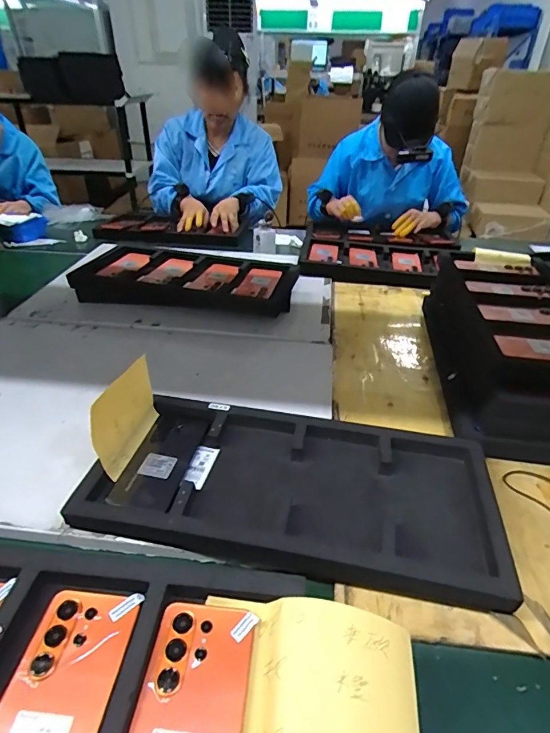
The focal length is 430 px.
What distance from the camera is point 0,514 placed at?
1.692ft

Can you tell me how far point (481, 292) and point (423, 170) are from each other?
0.794 m

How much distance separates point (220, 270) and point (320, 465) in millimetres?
617

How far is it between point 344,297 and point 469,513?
0.649 metres

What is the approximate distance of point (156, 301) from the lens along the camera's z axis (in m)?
0.988

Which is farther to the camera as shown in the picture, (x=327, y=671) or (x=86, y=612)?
(x=86, y=612)

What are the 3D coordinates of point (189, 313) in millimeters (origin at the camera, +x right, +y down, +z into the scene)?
(-188, -118, 942)

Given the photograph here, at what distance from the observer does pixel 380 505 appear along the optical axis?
0.510 m

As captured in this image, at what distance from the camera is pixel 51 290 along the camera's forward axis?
1048 mm

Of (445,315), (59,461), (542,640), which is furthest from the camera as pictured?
(445,315)

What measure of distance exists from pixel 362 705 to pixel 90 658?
8.27 inches

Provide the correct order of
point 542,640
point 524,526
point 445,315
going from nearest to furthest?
point 542,640, point 524,526, point 445,315

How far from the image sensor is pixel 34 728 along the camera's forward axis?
299mm

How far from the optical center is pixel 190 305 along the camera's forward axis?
0.970m

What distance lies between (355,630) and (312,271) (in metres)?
0.904

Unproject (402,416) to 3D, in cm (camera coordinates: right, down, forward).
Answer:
(20.8, 8.2, 69.7)

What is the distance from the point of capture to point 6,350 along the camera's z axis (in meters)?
0.886

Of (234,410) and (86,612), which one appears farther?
(234,410)

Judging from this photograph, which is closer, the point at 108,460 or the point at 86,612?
the point at 86,612

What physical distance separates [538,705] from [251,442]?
1.307 feet

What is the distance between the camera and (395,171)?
1.385 m

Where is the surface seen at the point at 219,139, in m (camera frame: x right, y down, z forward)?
(-0.196, -0.806, 1.521)

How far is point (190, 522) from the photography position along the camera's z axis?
46.9 cm
